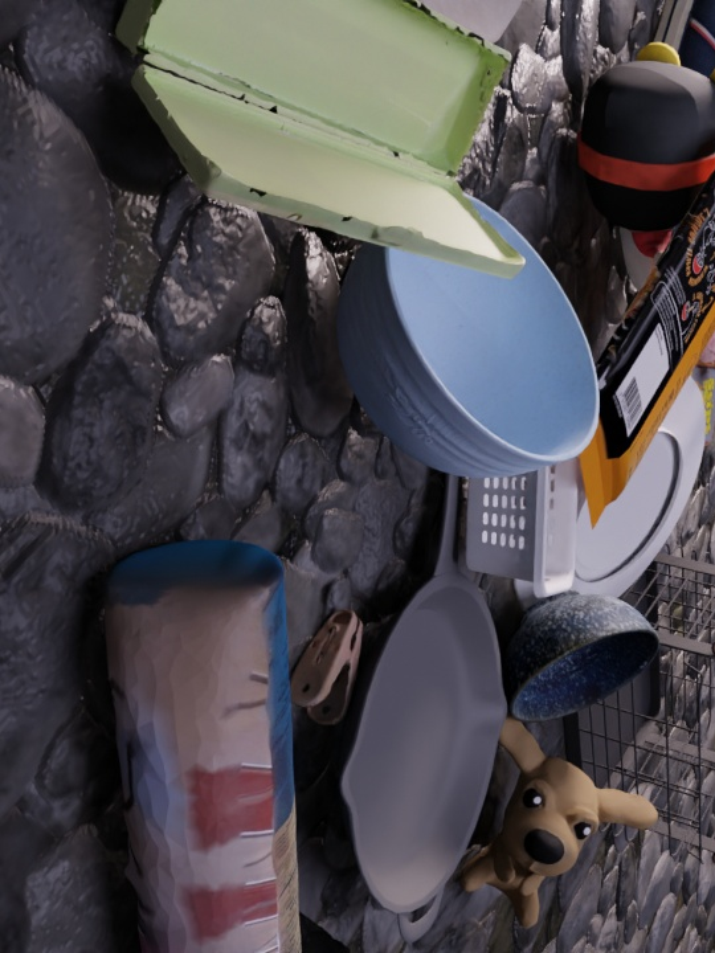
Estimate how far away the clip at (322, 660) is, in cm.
63.5
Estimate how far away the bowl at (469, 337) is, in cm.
60.2
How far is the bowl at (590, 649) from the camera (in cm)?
84.1
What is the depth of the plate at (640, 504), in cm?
87.2
